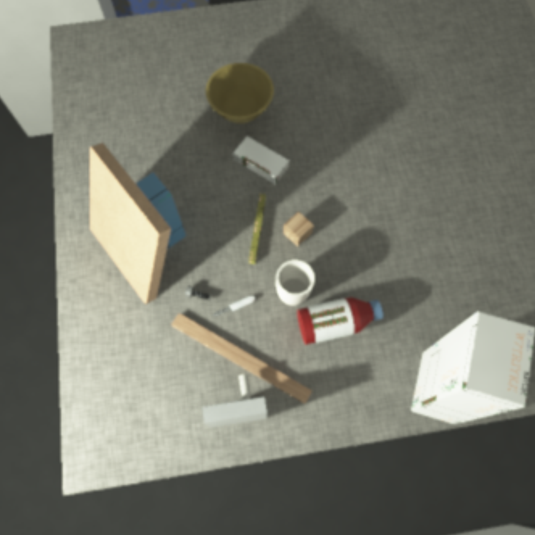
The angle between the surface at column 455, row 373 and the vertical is 0 degrees.
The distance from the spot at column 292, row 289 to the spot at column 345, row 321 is 11.1 cm.
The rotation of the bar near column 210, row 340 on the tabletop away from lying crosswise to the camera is 30 degrees.
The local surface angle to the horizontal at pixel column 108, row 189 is 70 degrees.
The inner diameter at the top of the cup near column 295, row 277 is 5.1 cm.
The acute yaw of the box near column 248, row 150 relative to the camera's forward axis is 55 degrees.
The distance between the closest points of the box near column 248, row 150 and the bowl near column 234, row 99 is 2.5 cm.
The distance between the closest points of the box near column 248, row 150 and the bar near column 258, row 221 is 3.2 cm.
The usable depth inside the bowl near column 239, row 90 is 4.7 cm.
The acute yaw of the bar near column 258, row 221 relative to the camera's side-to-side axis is 82 degrees.
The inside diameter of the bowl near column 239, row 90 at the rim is 10.9 cm.
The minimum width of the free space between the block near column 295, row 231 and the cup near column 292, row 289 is 5.1 cm.
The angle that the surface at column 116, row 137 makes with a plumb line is 90 degrees.
